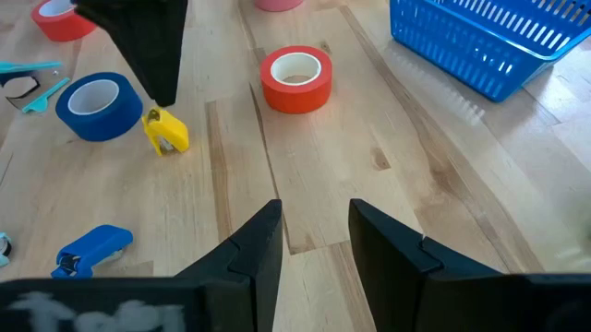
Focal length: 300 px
To make the blue stapler seen at 97,248's bounding box enclose the red tape roll seen at 300,97 as well, do you extend it on the right or left side?
(A) left (B) right
=> B
Would a leftward swipe starting at the red tape roll seen at 300,97, as seen by the camera, head toward the blue stapler seen at 97,248?
(A) no (B) yes
=> B
If the camera turned away from the blue plastic basket seen at 493,41 by mistake, from which edge of the view would the blue plastic basket seen at 493,41 leave, right or left?
(A) left (B) right
=> B
If you were moving the blue plastic basket seen at 493,41 instead, would you move it right or left, as the camera sees it, to put it dead centre?
(A) right (B) left
=> B
